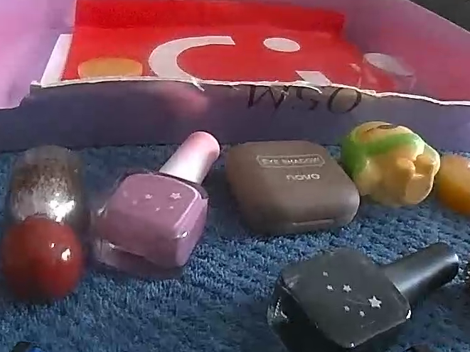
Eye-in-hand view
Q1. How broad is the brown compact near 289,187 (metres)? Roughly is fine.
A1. Close to 0.05 metres.

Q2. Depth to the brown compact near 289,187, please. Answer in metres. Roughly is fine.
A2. 0.17 metres from the camera.

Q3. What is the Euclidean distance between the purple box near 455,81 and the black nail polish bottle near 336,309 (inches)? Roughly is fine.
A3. About 10 inches, straight-line.

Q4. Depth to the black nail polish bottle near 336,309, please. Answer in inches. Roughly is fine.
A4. 5 inches.

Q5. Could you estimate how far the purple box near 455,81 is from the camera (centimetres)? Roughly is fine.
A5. Approximately 27 centimetres.

